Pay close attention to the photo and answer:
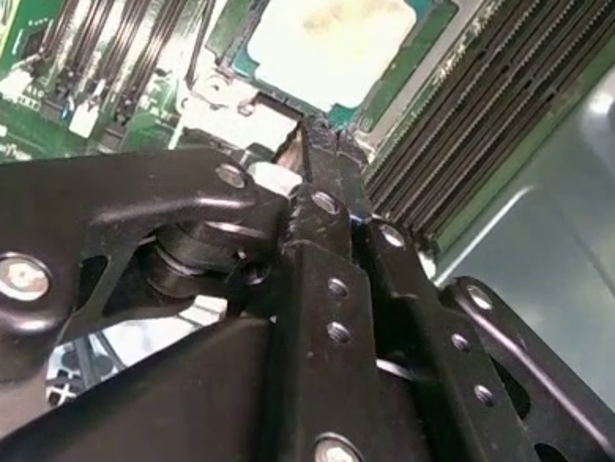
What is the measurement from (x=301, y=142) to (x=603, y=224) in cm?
10.1

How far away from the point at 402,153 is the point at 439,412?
15.4 centimetres

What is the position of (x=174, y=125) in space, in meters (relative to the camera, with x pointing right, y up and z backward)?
(-0.047, 0.038, -0.219)

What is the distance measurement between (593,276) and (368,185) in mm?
83

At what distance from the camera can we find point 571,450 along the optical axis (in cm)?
10.2

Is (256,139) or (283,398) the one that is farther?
(256,139)

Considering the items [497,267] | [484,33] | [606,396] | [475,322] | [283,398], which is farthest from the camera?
[497,267]

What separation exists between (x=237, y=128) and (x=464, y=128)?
80 mm

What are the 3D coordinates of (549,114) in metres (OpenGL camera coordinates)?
(0.085, 0.041, -0.222)

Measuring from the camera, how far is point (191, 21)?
19.5 centimetres

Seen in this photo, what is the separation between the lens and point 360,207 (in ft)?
0.453

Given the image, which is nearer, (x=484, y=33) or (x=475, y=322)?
(x=475, y=322)

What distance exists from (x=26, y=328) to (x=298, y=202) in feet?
0.207

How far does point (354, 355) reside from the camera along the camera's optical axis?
0.265ft

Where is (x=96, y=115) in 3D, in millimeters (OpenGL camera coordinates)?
(-68, 37, -199)

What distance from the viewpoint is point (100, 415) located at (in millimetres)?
62

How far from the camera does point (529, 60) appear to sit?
0.690ft

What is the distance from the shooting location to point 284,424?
0.065 m

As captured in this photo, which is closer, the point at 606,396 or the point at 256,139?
the point at 606,396

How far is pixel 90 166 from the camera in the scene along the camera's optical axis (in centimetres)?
9.3

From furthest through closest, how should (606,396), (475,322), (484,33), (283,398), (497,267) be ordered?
(497,267), (484,33), (606,396), (475,322), (283,398)

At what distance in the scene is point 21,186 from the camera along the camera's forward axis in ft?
0.264
